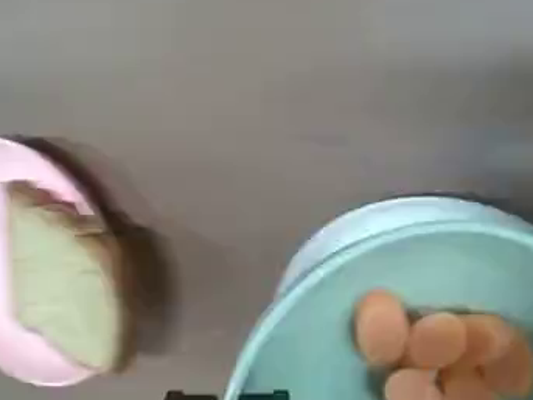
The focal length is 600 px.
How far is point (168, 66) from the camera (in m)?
0.37
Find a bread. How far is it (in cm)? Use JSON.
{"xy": [66, 293], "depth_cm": 40.4}
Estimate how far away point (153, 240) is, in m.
0.42
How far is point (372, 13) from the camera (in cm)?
30.7
